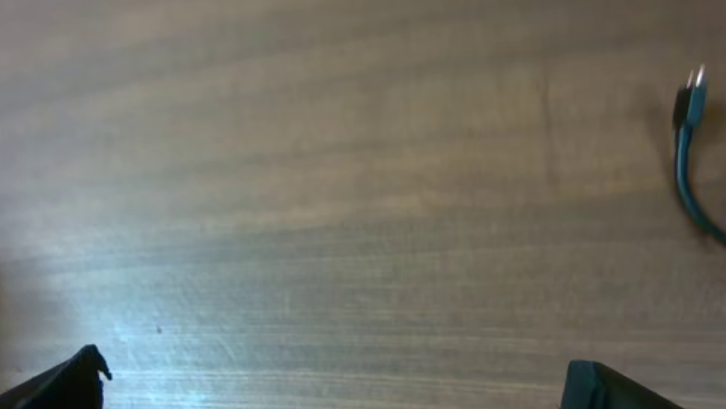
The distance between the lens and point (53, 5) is 49.3 centimeters.
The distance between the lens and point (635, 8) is 31.7 centimeters.
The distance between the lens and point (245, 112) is 35.2 centimeters.
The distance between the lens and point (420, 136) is 30.6 centimeters.
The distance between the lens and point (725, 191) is 24.9 centimeters.
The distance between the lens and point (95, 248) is 32.2 centimeters.
